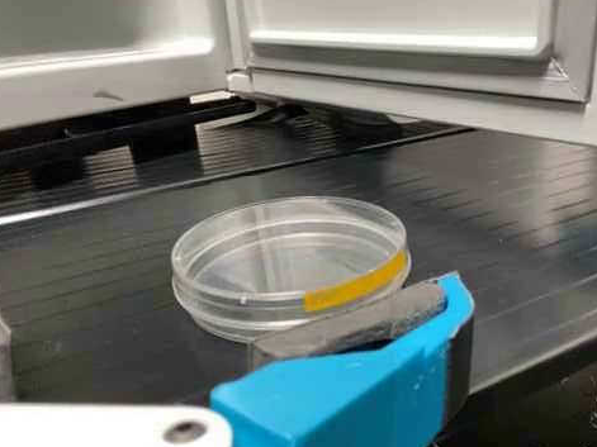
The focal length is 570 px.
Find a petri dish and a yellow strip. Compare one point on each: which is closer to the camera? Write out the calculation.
Petri dish: at (270, 266), depth ≈ 23.5 cm
Yellow strip: at (330, 298), depth ≈ 19.3 cm
Depths: 19.3 < 23.5
Closer: yellow strip
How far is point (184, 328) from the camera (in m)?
0.206
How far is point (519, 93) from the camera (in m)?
0.282
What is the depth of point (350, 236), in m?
0.257
